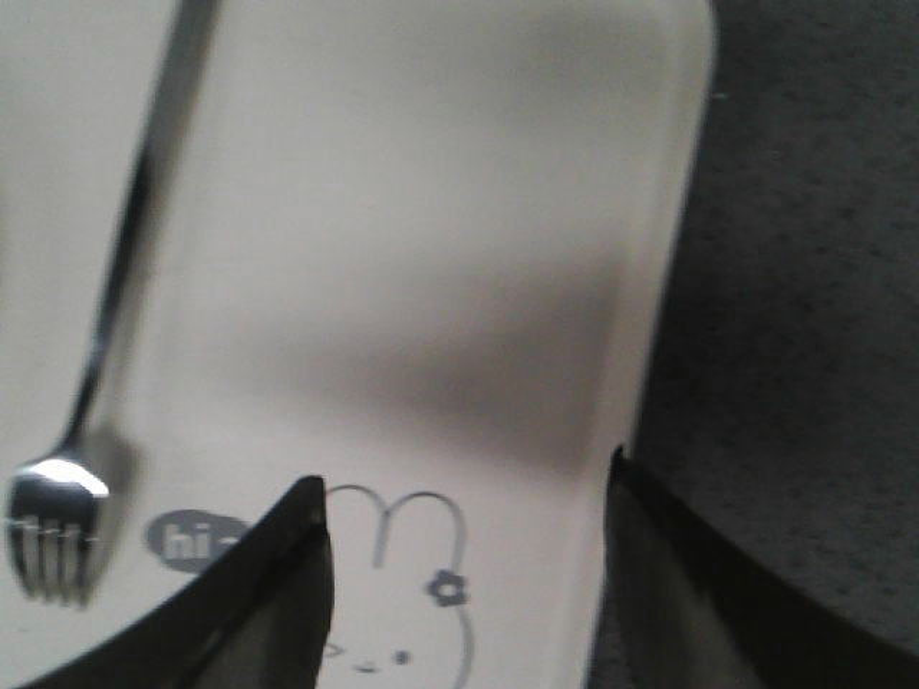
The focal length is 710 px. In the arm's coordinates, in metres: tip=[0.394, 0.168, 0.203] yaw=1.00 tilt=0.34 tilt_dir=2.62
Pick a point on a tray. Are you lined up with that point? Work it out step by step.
Tray: pixel (432, 216)
Going straight down, the gripper lands at: (474, 433)
Gap right in the picture ≈ -0.010 m
Gap up in the picture ≈ 0.061 m
Picture right, in the arm's axes = (cos(yaw), sin(yaw)) = (cos(1.00), sin(1.00)) = (0.540, 0.841)
Picture up, in the arm's axes = (-sin(yaw), cos(yaw)) = (-0.841, 0.540)
Move = gap right × picture right + gap up × picture up = -0.010 × (0.540, 0.841) + 0.061 × (-0.841, 0.540) = (-0.057, 0.025) m
Goal = tip + move = (0.394, 0.168) + (-0.057, 0.025) = (0.337, 0.193) m
Length of the move = √((-0.057)² + 0.025²) = 0.062 m
Lined up (within 0.02 m)? 0.062 ≥ 0.02, so no
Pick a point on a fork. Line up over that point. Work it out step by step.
Fork: pixel (86, 404)
Going straight down, the gripper lands at: (474, 433)
Gap right in the picture ≈ -0.106 m
Gap up in the picture ≈ 0.012 m
Picture right, in the arm's axes = (cos(yaw), sin(yaw)) = (cos(1.00), sin(1.00)) = (0.540, 0.841)
Picture up, in the arm's axes = (-sin(yaw), cos(yaw)) = (-0.841, 0.540)
Move = gap right × picture right + gap up × picture up = -0.106 × (0.540, 0.841) + 0.012 × (-0.841, 0.540) = (-0.067, -0.083) m
Goal = tip + move = (0.394, 0.168) + (-0.067, -0.083) = (0.327, 0.085) m
Length of the move = √((-0.067)² + (-0.083)²) = 0.107 m
Lined up to begin with (within 0.02 m)? 0.107 ≥ 0.02, so no
